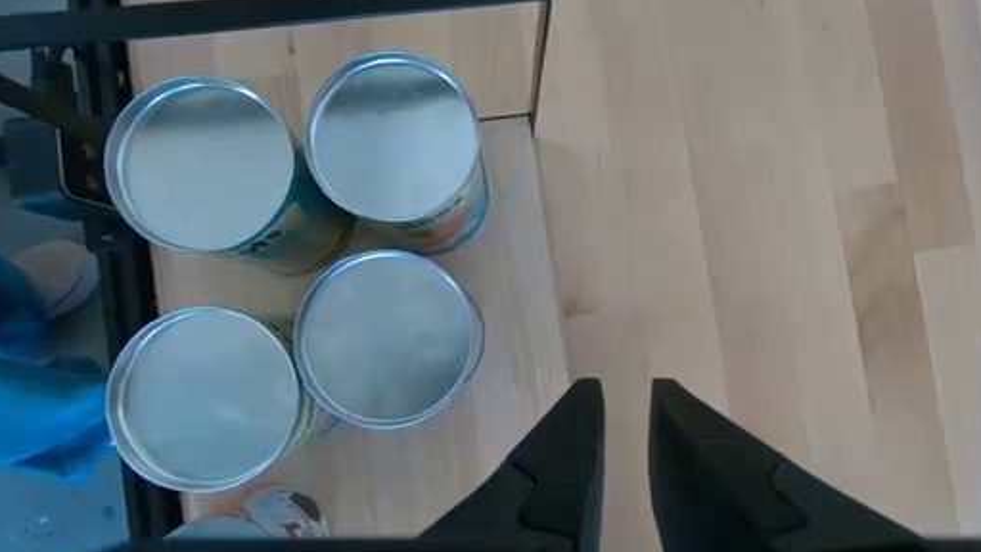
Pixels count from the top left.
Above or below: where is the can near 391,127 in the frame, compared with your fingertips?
In the frame, the can near 391,127 is above the fingertips.

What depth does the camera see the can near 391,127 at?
I'd say 24.4 centimetres.

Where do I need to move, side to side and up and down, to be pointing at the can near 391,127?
Go 8.4 centimetres to the left and 3.3 centimetres up.

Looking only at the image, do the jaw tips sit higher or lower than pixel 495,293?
The jaw tips are lower in the image.

